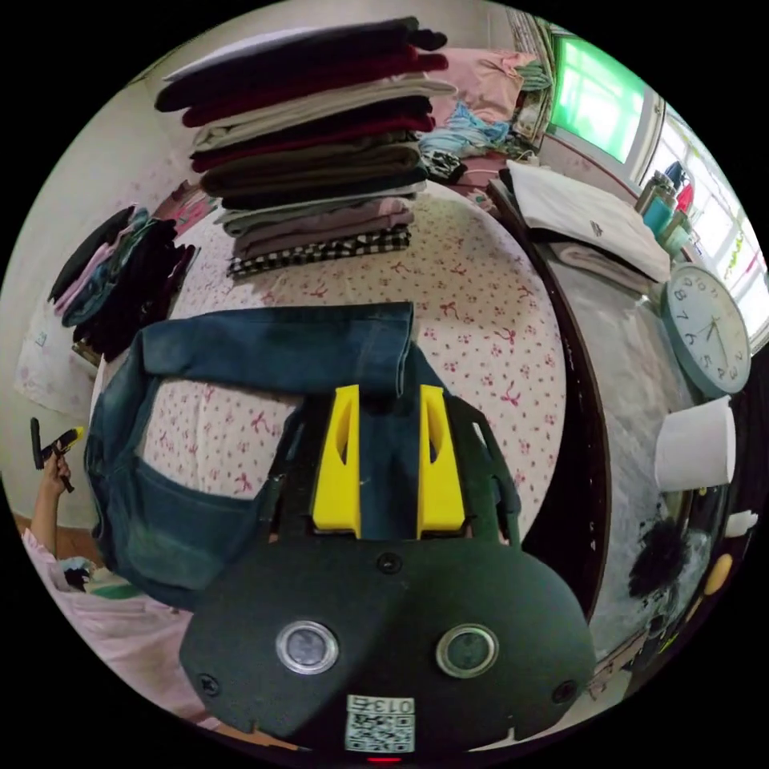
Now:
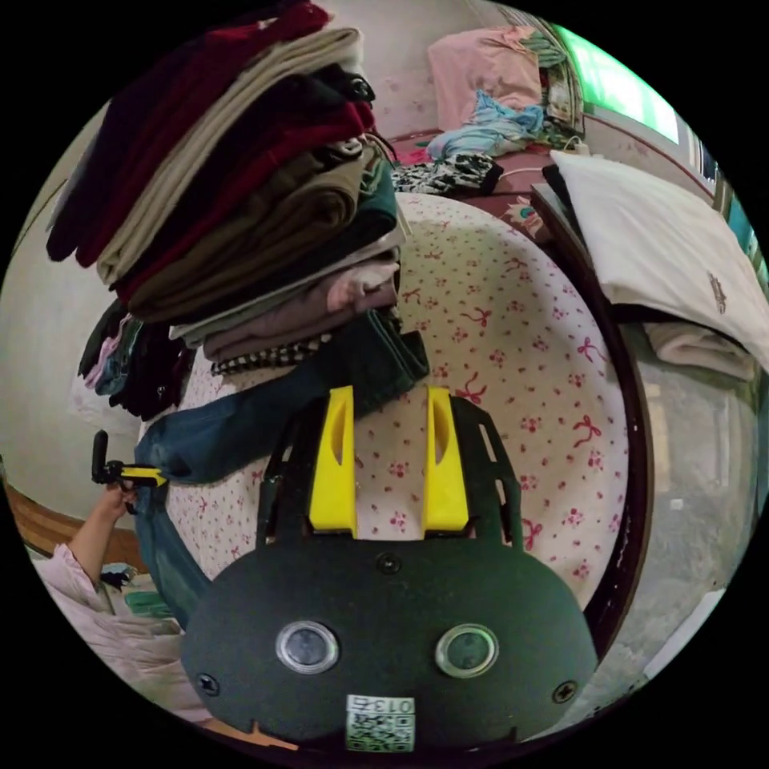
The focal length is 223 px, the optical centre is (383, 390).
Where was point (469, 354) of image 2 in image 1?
[454, 255]
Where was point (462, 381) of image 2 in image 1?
[452, 266]
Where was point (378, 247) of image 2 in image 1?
[410, 189]
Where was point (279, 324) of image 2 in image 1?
[332, 221]
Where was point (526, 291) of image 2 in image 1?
[483, 233]
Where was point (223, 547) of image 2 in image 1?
[238, 425]
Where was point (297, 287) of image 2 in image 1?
[351, 200]
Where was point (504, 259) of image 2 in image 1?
[469, 217]
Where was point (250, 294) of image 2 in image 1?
[322, 193]
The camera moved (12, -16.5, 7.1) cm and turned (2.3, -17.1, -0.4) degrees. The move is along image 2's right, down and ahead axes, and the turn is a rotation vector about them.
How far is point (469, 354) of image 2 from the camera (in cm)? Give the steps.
In image 1: (454, 255)
Lens distortion: too large to triangulate
Estimated depth: about 19.7 cm
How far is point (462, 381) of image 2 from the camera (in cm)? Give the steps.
In image 1: (452, 266)
Lens distortion: too large to triangulate
Estimated depth: about 19.0 cm
